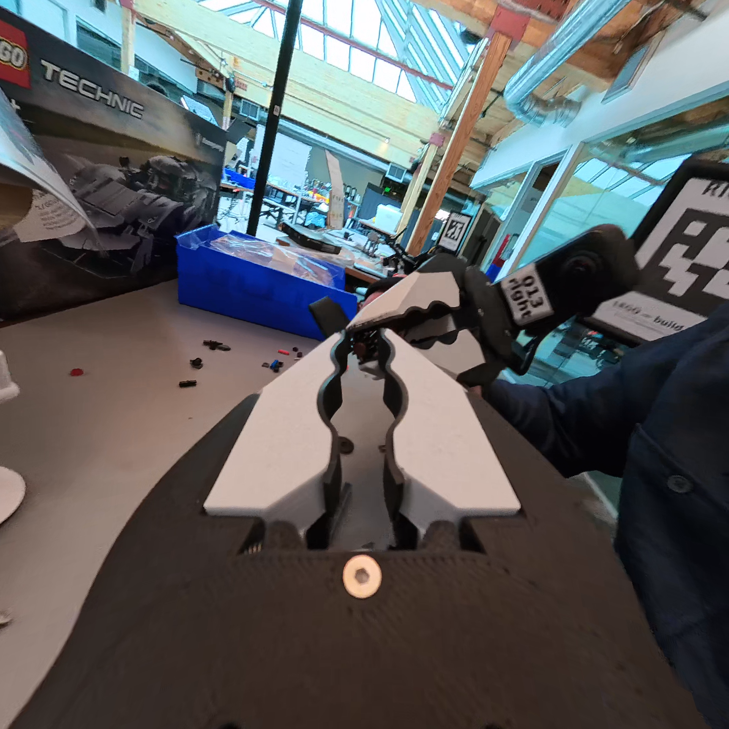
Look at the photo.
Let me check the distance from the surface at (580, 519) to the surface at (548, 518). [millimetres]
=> around 6 mm
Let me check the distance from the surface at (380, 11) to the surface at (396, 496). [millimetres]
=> around 6751 mm
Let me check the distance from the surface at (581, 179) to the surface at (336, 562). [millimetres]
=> around 5148 mm
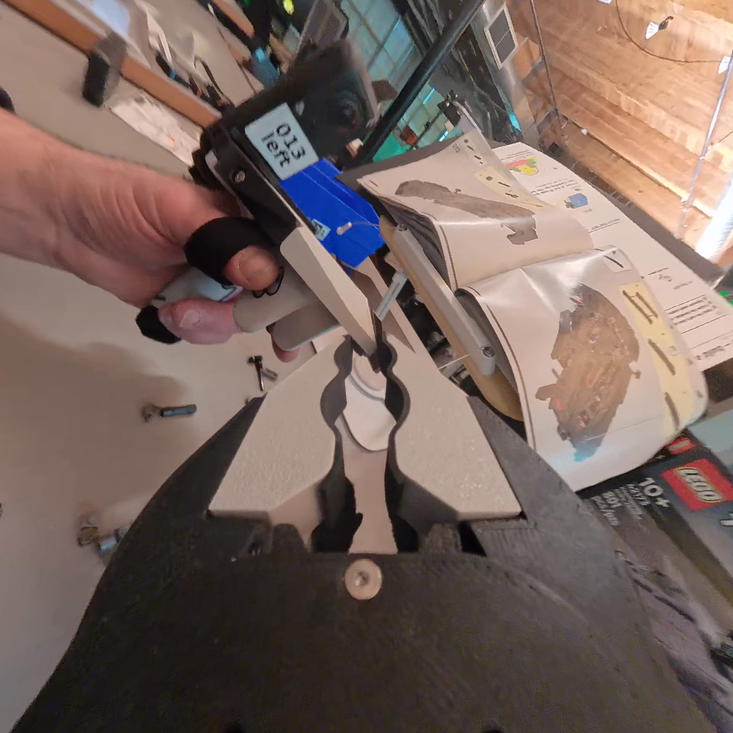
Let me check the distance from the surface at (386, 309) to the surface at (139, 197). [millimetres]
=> around 346 mm
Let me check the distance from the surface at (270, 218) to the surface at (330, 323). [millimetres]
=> around 61 mm
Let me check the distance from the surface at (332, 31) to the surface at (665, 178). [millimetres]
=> around 5521 mm
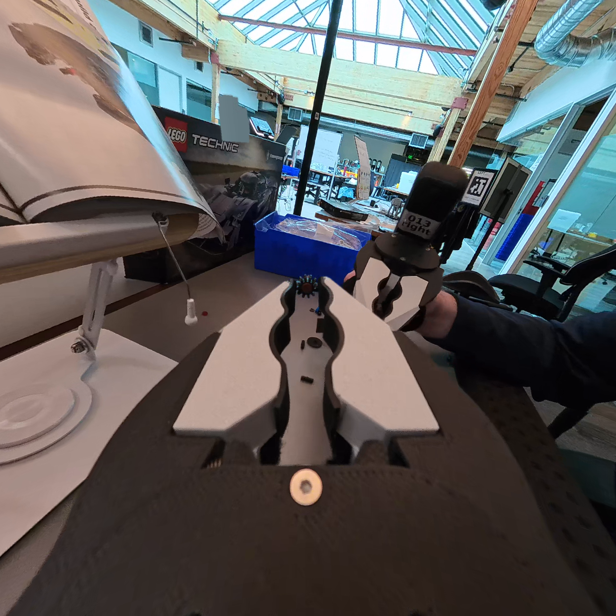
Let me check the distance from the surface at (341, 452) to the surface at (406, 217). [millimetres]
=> around 255 mm
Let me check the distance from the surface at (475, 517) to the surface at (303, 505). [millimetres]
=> around 30 mm
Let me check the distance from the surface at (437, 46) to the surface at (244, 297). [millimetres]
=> around 6795 mm
